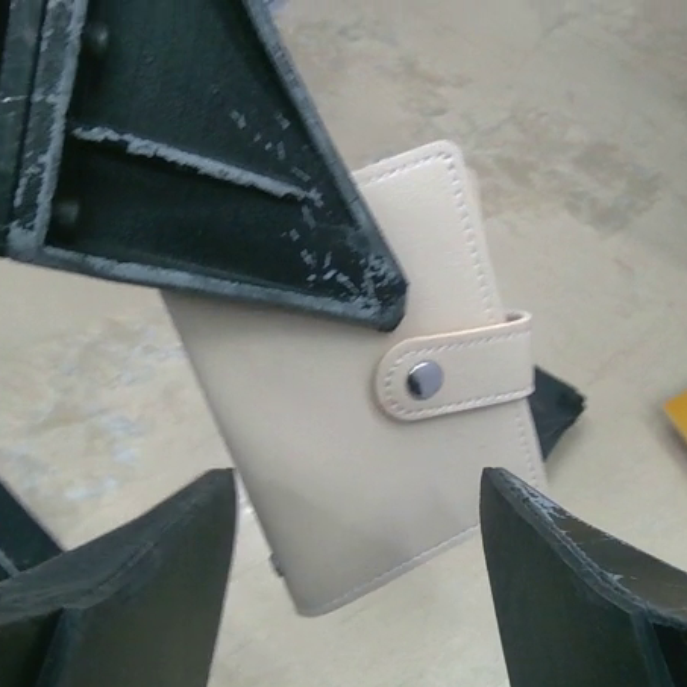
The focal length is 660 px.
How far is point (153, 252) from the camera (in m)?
0.130
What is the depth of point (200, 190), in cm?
13.0
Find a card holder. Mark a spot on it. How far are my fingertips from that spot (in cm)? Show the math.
Where the fingertips would meet: at (357, 489), depth ≈ 14.8 cm
Card holder: at (369, 417), depth ≈ 16.1 cm
Forward = object depth − fingertip depth = 16.1 − 14.8 = 1.3 cm
Right of the fingertips ≈ 0.3 cm
Down from the fingertips ≈ -1.5 cm
Distance = √(forward² + right² + down²) = √(1.3² + 0.3² + (-1.5)²) = 2.0 cm
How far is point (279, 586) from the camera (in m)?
0.382
